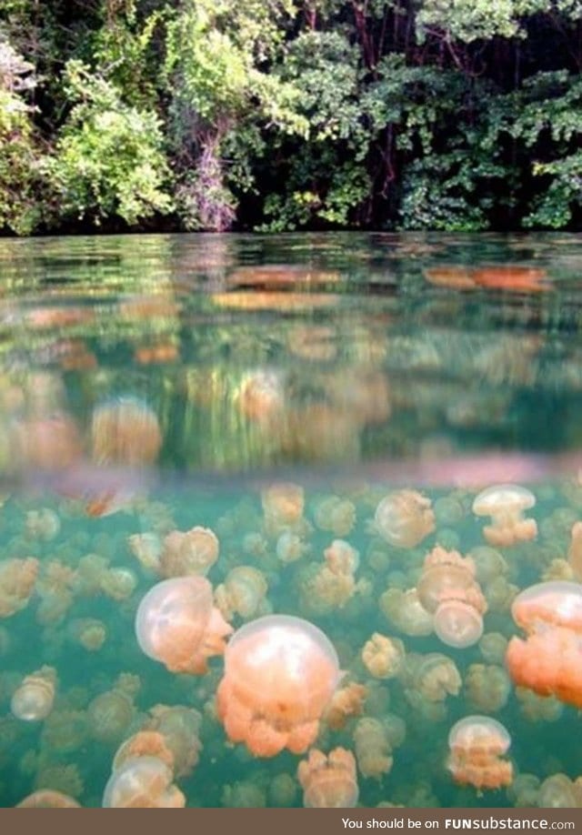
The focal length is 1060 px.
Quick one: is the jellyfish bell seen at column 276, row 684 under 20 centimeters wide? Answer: Yep
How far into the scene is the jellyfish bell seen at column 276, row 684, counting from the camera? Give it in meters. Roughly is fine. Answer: 1.01 meters
